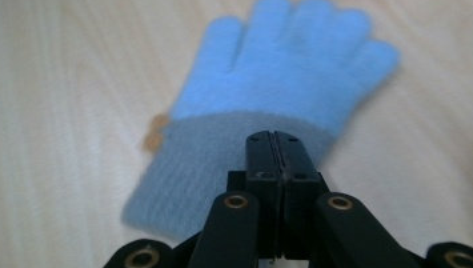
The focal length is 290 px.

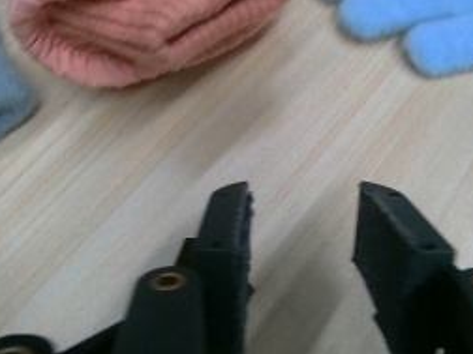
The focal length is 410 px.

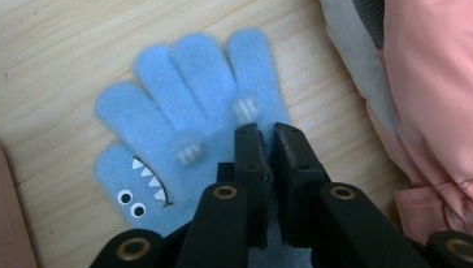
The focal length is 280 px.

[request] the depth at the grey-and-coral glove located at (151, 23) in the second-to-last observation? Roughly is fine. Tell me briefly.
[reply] Somewhere near 11cm.
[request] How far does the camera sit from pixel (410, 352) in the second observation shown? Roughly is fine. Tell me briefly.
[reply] Depth: 7cm.
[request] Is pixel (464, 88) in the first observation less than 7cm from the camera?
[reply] Nope
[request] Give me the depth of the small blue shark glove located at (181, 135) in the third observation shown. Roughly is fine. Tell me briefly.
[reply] 12cm or so.
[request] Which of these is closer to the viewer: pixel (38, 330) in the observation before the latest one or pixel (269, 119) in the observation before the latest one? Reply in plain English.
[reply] Pixel (38, 330) in the observation before the latest one, by the look of it.
